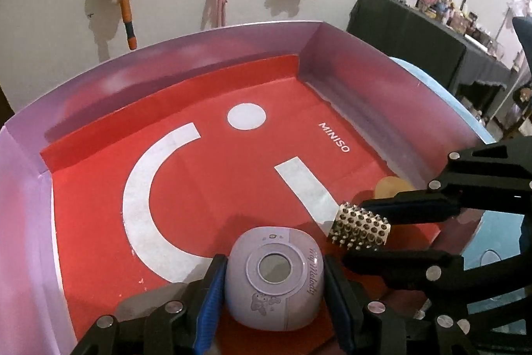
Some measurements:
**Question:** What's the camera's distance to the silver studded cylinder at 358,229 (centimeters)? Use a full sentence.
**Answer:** The distance between the lens and the silver studded cylinder at 358,229 is 12.0 centimeters.

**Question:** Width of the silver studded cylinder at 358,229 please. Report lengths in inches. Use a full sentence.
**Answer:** The width of the silver studded cylinder at 358,229 is 0.8 inches.

